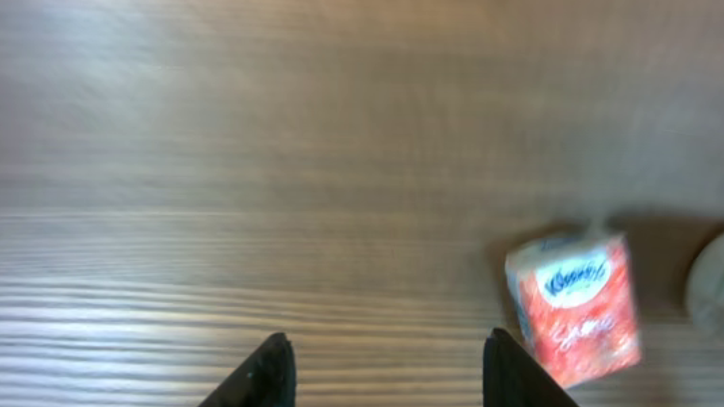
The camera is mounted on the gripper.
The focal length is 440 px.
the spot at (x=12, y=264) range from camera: 21.3 centimeters
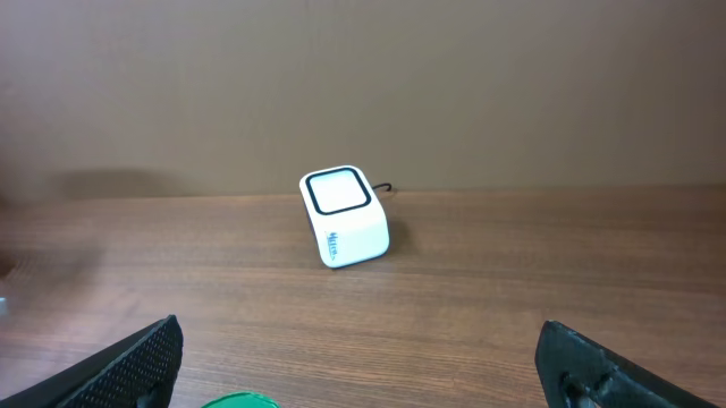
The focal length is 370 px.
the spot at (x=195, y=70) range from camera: 61.5 centimeters
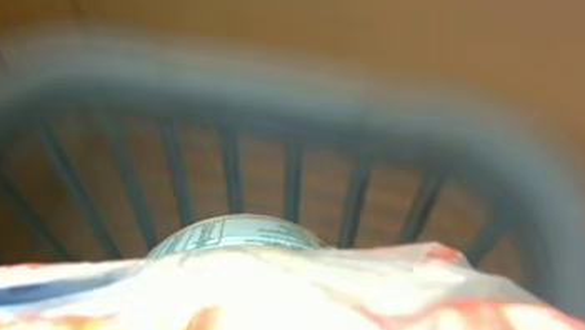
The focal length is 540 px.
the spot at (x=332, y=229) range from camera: 32.5 centimeters
